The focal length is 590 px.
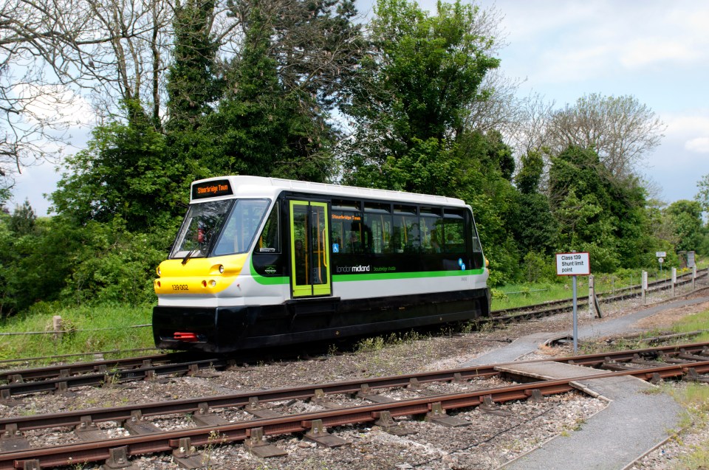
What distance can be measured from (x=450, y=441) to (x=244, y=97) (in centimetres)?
1823

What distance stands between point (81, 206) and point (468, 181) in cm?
1866

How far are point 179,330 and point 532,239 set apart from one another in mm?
32146

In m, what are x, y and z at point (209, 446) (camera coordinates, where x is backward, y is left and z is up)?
(-5.74, 1.40, -2.04)

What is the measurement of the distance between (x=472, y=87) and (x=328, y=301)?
2270 centimetres

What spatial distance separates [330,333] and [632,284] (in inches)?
1158

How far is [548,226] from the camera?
39.3 meters

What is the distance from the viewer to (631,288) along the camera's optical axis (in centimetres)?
3056

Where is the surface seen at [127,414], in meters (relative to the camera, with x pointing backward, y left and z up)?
(-6.80, 2.60, -2.05)

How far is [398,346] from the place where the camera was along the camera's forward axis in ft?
42.6

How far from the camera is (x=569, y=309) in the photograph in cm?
2103

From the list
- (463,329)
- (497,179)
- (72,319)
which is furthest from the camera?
(497,179)

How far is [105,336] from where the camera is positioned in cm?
1298

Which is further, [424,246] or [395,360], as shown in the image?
[424,246]

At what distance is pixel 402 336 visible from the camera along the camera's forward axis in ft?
48.1

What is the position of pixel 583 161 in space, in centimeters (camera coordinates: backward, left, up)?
(-4453, -1720, 554)

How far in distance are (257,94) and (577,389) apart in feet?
56.9

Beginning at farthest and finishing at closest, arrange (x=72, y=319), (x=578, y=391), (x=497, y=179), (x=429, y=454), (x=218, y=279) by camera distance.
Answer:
(x=497, y=179), (x=72, y=319), (x=218, y=279), (x=578, y=391), (x=429, y=454)

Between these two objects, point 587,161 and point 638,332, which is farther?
point 587,161

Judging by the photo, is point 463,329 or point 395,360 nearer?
point 395,360

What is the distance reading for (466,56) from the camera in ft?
102

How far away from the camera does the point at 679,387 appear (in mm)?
8547

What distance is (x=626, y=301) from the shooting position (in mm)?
24641
